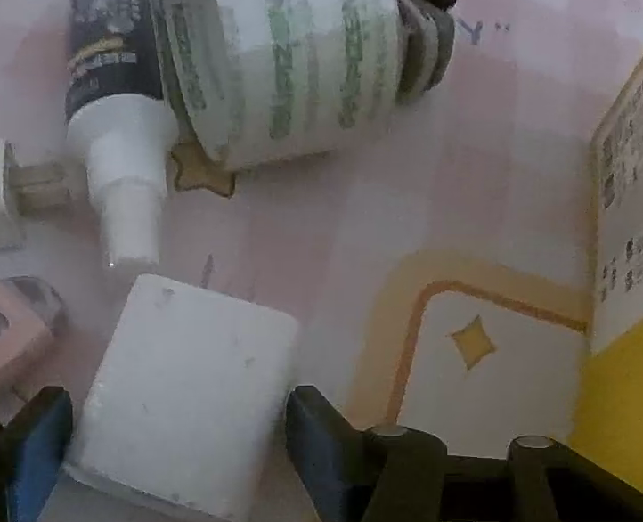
### I want to know how far the spot at pixel x=29, y=12 is from the camera.
230 mm

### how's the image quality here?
Soft and a bit blurry, low detail

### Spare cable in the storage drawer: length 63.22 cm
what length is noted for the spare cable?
63.22 cm

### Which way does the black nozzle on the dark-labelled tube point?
The nozzle on that tube is white, not black, and it points down toward the bottom of the image.

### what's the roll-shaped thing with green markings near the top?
It looks like a roll of tape with green printing on it.

